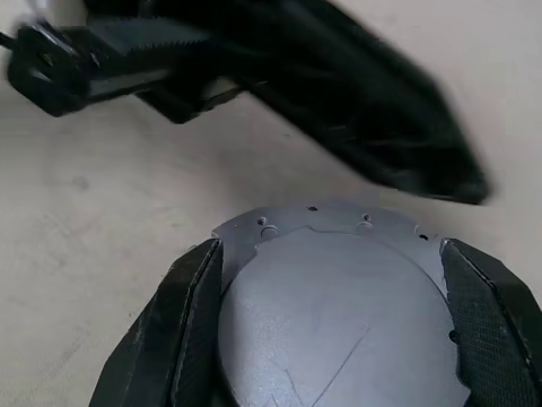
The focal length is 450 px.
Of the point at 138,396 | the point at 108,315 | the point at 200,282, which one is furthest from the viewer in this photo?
the point at 108,315

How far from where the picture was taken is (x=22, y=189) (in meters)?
0.165

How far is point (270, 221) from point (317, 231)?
13mm

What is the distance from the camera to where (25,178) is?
0.553 ft

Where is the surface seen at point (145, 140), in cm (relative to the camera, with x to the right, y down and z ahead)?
(-5.1, -2.6, 18.3)

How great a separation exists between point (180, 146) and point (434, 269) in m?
0.114

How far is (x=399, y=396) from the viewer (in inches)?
3.16

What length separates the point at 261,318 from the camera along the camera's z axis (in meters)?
0.091

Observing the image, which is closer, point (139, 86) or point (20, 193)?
point (139, 86)

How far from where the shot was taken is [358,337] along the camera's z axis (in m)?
0.087

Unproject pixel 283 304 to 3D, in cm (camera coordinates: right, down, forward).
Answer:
(0.3, 2.1, 9.3)

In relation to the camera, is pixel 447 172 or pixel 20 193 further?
pixel 20 193

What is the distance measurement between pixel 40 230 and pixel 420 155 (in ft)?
0.417

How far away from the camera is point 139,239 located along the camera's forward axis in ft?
0.498

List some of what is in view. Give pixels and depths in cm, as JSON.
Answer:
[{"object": "motor housing", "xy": [313, 221], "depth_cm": 11.3}, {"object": "lid", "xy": [340, 341], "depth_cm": 8.7}]

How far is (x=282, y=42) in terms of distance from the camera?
0.096 m

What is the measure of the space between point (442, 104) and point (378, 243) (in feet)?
0.115

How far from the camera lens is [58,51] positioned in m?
0.074
